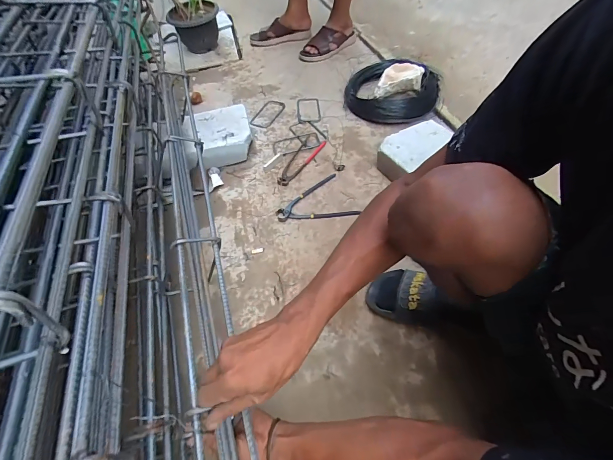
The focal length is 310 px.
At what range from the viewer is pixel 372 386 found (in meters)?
0.565

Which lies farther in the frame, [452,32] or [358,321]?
[452,32]

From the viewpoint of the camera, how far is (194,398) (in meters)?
0.333

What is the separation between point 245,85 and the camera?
1.229 meters

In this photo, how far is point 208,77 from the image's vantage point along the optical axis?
50.18 inches

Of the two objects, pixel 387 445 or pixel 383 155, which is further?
pixel 383 155

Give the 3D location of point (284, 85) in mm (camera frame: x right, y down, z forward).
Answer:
(-85, -551, 1198)

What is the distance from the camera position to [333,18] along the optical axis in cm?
126.2

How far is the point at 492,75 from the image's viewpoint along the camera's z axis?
107.4 centimetres

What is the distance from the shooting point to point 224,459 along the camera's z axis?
0.408 m

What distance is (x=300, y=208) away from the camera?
814mm

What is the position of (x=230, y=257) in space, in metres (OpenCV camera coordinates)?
(-0.182, 0.066, 0.749)

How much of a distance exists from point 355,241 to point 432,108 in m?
0.805

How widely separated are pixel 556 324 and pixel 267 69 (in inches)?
51.32

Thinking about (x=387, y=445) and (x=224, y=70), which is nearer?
(x=387, y=445)

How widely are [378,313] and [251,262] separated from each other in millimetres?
310

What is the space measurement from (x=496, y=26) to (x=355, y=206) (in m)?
1.096

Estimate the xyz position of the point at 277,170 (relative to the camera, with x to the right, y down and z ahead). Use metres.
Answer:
(-0.084, -0.174, 0.918)

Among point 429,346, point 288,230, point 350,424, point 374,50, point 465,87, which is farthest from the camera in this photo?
point 374,50

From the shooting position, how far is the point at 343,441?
378 millimetres

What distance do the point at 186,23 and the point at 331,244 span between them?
3.846ft

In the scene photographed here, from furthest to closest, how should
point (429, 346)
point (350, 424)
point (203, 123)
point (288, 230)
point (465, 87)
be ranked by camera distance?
point (465, 87)
point (203, 123)
point (288, 230)
point (429, 346)
point (350, 424)

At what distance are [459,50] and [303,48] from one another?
608mm
